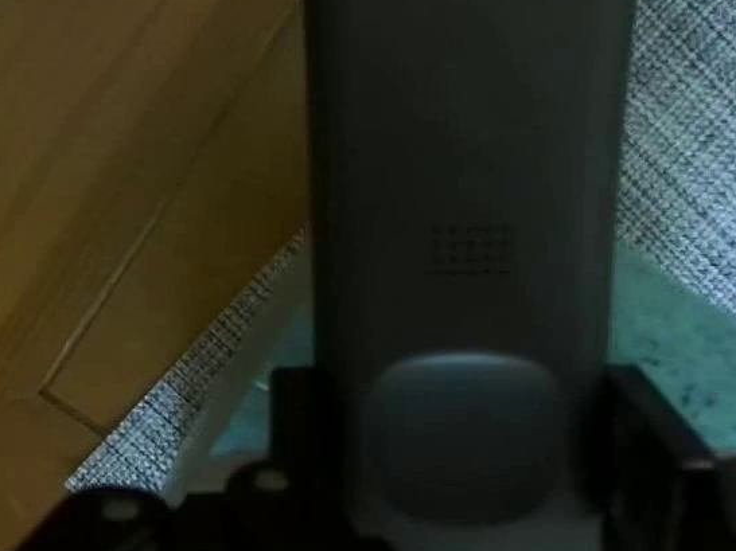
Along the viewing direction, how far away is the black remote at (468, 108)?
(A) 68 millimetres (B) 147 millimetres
B
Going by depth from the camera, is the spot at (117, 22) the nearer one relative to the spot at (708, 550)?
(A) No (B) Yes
A
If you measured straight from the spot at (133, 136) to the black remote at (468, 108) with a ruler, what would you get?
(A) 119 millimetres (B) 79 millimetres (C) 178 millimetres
C
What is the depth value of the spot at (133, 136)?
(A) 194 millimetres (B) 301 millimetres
B
